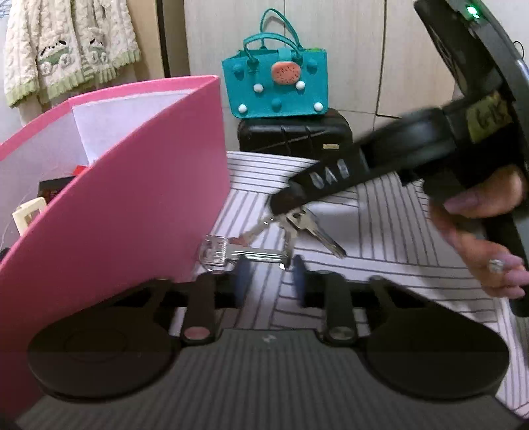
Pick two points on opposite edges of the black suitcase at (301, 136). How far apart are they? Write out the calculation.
Physical size ≈ 34.3 cm
Edges: (239, 144), (351, 130)
Apparent size = √((351 - 239)² + (144 - 130)²) = 113 px
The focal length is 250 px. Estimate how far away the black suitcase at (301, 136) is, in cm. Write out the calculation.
Distance = focal length · physical size / apparent size = 250 · 34.3 / 113 = 75.9 cm
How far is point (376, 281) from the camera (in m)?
0.088
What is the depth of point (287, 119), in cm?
72.0
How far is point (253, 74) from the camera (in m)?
0.634
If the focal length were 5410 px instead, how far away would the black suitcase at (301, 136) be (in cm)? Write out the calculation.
Distance = focal length · physical size / apparent size = 5410 · 34.3 / 113 = 1642.2 cm
